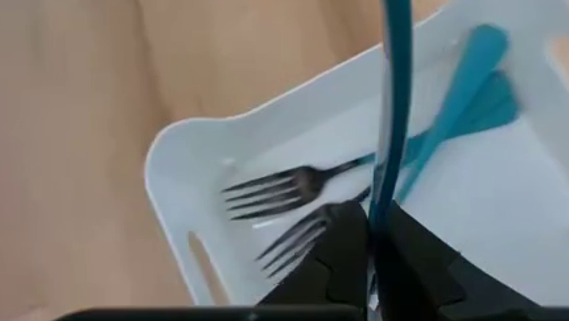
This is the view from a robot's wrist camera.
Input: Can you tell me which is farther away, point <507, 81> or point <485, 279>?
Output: Measured from the camera, the farther of point <507, 81> and point <485, 279> is point <507, 81>.
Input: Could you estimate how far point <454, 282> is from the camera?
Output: From the lens, point <454, 282> is about 6.3 centimeters away.
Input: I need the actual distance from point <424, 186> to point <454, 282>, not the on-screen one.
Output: A straight line from point <424, 186> to point <454, 282> would be 17.9 centimeters long.
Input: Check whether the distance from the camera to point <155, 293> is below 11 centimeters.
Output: No.
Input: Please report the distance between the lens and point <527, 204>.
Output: The distance from the camera to point <527, 204> comes out to 22.5 centimeters.
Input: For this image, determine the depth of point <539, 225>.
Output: Point <539, 225> has a depth from the camera of 22.2 centimeters.
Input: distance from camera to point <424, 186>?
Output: The range from the camera to point <424, 186> is 23.4 centimeters.
